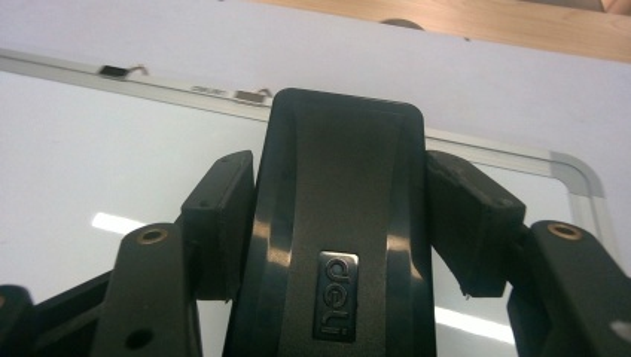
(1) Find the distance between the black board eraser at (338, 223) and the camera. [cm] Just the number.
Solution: 8.0
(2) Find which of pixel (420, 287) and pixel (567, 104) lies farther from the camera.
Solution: pixel (567, 104)
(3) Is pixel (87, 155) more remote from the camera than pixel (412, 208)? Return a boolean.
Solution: true
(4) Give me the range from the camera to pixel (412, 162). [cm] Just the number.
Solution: 8.7
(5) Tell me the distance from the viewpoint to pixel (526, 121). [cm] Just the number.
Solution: 21.1
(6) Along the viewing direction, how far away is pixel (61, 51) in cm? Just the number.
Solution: 23.4
